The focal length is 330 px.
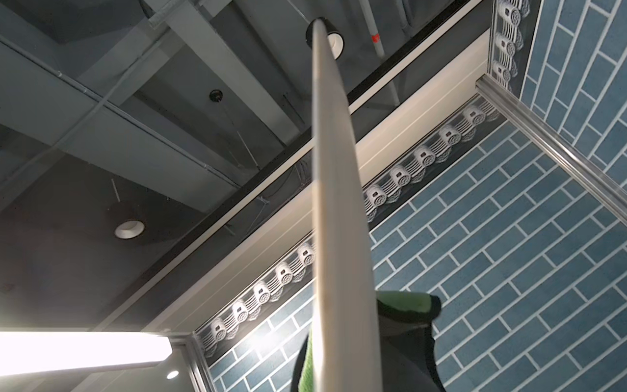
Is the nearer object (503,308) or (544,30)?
(544,30)

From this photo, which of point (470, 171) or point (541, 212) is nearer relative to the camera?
point (541, 212)

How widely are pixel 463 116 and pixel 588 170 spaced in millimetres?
290

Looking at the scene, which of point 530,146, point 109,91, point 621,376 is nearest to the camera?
point 621,376

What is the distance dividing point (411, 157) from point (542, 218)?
31.9 centimetres

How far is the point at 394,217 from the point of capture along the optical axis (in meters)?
0.780

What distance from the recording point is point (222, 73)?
1.928 meters

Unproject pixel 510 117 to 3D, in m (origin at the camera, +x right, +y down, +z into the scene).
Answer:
(0.464, -0.169, 0.729)

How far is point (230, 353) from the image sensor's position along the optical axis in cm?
84.6

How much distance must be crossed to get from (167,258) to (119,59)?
1.037m

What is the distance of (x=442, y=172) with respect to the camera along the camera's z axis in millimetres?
767

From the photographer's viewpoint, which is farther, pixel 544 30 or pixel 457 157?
pixel 457 157

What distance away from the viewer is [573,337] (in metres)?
0.567

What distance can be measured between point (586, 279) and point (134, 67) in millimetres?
1934

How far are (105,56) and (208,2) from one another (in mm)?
522

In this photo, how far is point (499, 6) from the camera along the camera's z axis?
607 mm

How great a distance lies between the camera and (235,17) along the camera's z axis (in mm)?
2045

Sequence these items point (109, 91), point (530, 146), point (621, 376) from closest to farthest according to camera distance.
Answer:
point (621, 376) < point (530, 146) < point (109, 91)

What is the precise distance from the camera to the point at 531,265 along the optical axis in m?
0.634

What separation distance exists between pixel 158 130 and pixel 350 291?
7.192 ft

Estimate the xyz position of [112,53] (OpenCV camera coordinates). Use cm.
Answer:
(-89.0, -59.3, 167.4)

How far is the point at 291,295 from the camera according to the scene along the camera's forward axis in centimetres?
82.3

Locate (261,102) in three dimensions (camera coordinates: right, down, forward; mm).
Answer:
(-298, -529, 2143)
